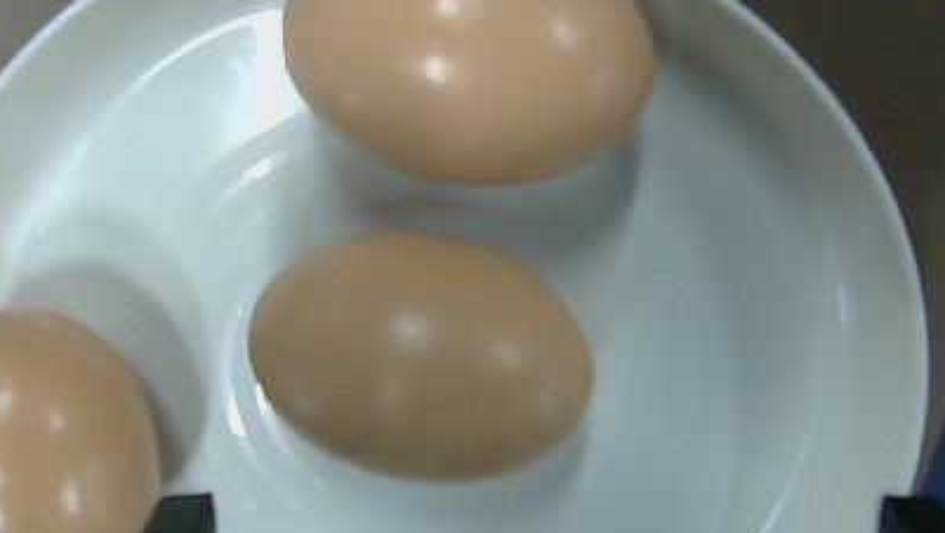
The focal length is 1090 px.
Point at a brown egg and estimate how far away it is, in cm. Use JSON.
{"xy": [470, 45], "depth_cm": 16.4}
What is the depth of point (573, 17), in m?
0.166
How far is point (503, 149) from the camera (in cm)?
17.1
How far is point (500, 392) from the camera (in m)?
0.172
